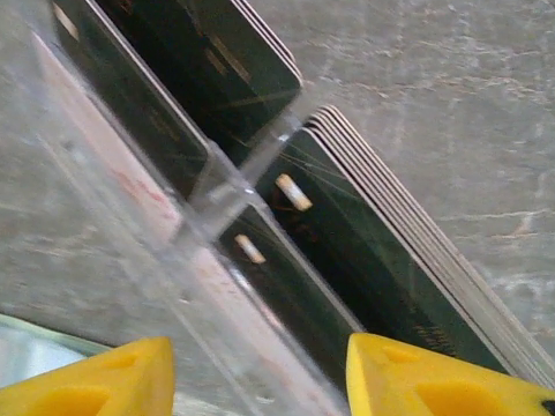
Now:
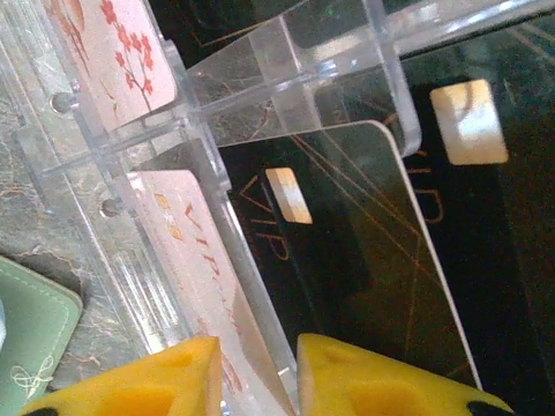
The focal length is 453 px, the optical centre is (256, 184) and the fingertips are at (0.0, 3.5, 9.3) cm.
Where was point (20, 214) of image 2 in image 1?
[118, 318]
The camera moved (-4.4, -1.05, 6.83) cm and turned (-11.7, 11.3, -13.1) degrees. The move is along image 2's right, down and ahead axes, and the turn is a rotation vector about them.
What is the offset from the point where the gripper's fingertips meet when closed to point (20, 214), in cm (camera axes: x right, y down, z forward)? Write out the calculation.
In image 1: (118, 318)
Lens distortion: small
With the camera's turn undone = (118, 318) rotated by (11.7, -11.3, 13.1) degrees = (1, 183)
Disparity in y = 183 - 214 = -31 px
Pixels from centre = 183 - 184 = -1 px
Depth = (focal length * move down - pixels from centre * move ahead) / disparity = (453 * (-1.05) - (-1) * 6.83) / (-31) = (-475.65 - (-6.83)) / (-31) = -468.82 / (-31) = 15.1 cm
Right of the camera = (x - centre x) * depth / focal length = (20 - 256) * 15.1 / 453 = -7.9 cm
Down from the camera = (y - centre y) * depth / focal length = (214 - 184) * 15.1 / 453 = 1.0 cm
From the fingertips = (right, down, depth) - fingertips = (-7.9, 1.0, 15.1) - (0.0, 3.5, 9.3) = (-7.9, -2.5, 5.8) cm
Would closing now pinch that exact spot? no
